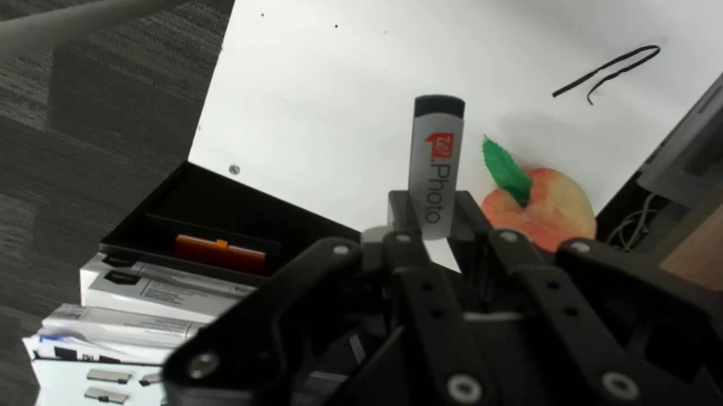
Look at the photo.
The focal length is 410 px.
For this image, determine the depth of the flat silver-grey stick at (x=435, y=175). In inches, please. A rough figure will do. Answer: 6
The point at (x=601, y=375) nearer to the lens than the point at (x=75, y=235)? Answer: yes
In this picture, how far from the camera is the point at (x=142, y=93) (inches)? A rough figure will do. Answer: 50
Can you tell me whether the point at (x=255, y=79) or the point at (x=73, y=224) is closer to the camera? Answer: point at (x=255, y=79)
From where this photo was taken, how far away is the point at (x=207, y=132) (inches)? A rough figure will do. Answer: 11
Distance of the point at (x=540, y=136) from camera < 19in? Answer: yes
